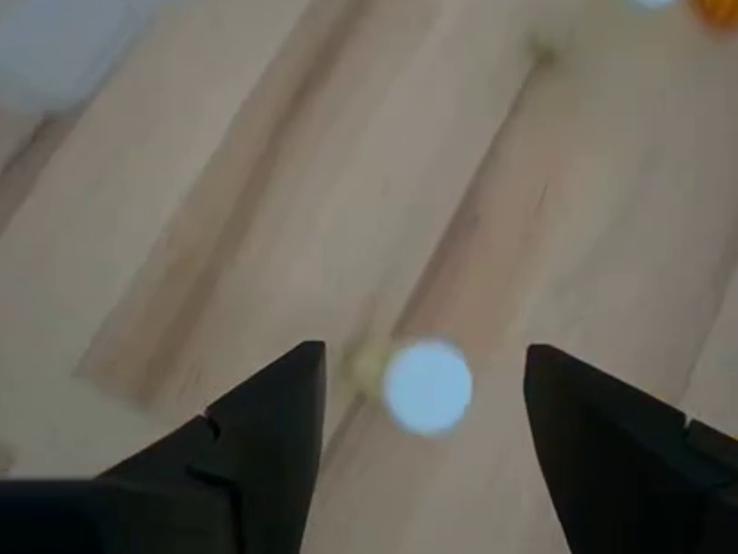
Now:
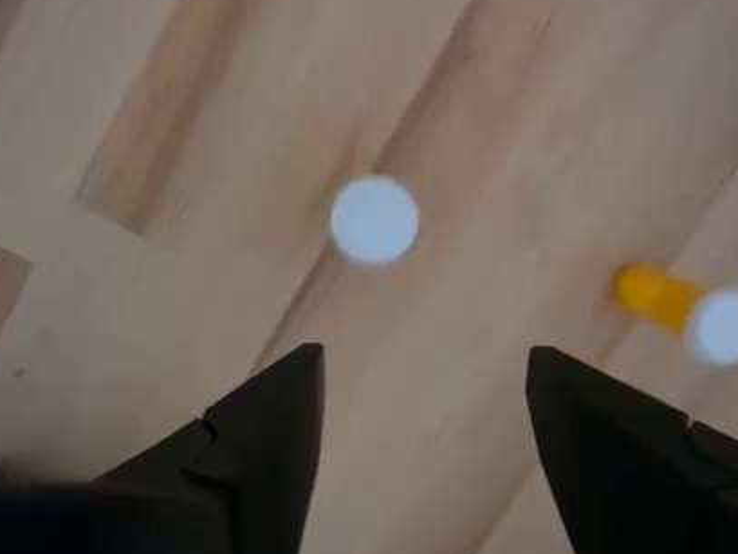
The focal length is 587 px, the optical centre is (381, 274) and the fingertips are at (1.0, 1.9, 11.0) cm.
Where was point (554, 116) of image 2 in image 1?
[555, 278]
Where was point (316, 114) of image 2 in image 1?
[337, 281]
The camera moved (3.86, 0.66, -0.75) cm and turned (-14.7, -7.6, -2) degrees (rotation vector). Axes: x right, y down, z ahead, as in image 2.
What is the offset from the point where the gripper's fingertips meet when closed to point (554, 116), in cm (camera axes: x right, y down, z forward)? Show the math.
Match in image 1: (555, 278)
Lens distortion: small
Without the rotation = (555, 278) rotated by (14.7, 7.6, 2) degrees = (654, 128)
Shift in x = 654 - 554 = 100 px
Pixels from centre = 654 - 381 = 273 px
Depth = (focal length * move right - pixels from centre * move ahead) / shift = (587 * 3.86 - 273 * (-0.75)) / 100 = (2265.82 - (-204.75)) / 100 = 2470.57 / 100 = 24.7 cm
Right of the camera = (x - centre x) * depth / focal length = (554 - 381) * 24.7 / 587 = 7.3 cm
Down from the camera = (y - centre y) * depth / focal length = (116 - 274) * 24.7 / 587 = -6.6 cm
From the fingertips = (right, down, depth) - fingertips = (7.3, -6.6, 24.7) - (1.0, 1.9, 11.0) = (6.3, -8.5, 13.7) cm
If I closed now, would that point be between the fingertips? no
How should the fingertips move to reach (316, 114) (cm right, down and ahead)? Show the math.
Match in image 1: (337, 281)
Lens distortion: small
Without the rotation = (337, 281) rotated by (14.7, 7.6, 2) degrees = (418, 127)
Shift in x = 418 - 316 = 102 px
Pixels from centre = 418 - 381 = 37 px
Depth = (focal length * move right - pixels from centre * move ahead) / shift = (587 * 3.86 - 37 * (-0.75)) / 102 = (2265.82 - (-27.75)) / 102 = 2293.57 / 102 = 22.5 cm
Right of the camera = (x - centre x) * depth / focal length = (316 - 381) * 22.5 / 587 = -2.5 cm
Down from the camera = (y - centre y) * depth / focal length = (114 - 274) * 22.5 / 587 = -6.1 cm
From the fingertips = (right, down, depth) - fingertips = (-2.5, -6.1, 22.5) - (1.0, 1.9, 11.0) = (-3.5, -8.0, 11.5) cm
If I closed now, would that point be between the fingertips? no
